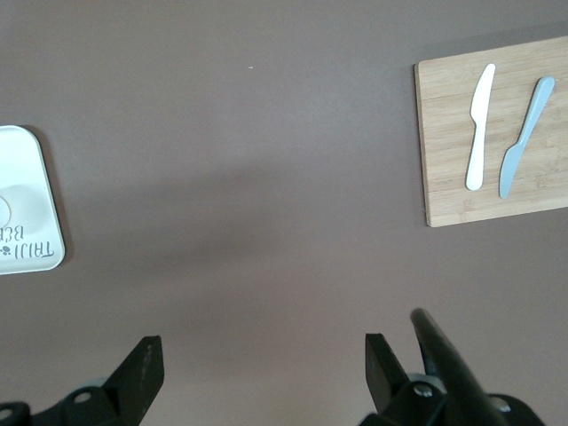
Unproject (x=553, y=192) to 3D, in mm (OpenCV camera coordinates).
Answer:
(397, -33, 505)

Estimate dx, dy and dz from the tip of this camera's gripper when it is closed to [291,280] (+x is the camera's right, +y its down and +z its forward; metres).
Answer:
(0.019, 0.044, 0.382)

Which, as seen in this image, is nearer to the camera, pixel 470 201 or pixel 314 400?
pixel 470 201

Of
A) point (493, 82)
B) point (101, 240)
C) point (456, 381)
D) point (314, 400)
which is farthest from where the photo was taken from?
point (314, 400)

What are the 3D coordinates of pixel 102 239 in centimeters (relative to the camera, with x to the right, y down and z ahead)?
(-28.6, 3.9, 53.2)

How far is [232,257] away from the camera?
1.766ft

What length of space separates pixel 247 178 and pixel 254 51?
178 millimetres

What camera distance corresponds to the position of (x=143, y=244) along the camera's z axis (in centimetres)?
53.4

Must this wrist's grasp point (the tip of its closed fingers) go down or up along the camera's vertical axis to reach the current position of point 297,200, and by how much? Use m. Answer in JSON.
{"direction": "up", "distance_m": 0.081}

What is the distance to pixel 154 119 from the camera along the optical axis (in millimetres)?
495

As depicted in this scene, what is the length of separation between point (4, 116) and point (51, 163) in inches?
3.48

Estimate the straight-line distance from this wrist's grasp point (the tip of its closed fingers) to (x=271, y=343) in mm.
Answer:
433

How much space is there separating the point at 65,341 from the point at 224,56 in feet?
1.725

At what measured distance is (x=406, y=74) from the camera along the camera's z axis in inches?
18.96

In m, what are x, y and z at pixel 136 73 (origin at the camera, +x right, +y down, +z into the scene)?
(-0.212, -0.200, 0.482)

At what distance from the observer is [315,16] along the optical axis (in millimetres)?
466

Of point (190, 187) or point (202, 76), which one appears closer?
point (202, 76)

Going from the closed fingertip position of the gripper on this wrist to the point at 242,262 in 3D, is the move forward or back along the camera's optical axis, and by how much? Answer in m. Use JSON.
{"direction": "forward", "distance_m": 0.376}

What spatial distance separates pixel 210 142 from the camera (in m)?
0.502

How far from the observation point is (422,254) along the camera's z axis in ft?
1.759

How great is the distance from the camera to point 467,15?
465 millimetres

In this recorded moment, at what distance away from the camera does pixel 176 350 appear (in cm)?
57.1

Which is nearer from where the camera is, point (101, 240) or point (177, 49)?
point (177, 49)

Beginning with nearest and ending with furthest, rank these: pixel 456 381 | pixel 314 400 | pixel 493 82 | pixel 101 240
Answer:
pixel 456 381 → pixel 493 82 → pixel 101 240 → pixel 314 400

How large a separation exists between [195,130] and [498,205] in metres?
0.461

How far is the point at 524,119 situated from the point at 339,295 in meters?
0.372

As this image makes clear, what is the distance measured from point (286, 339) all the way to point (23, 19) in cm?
60.3
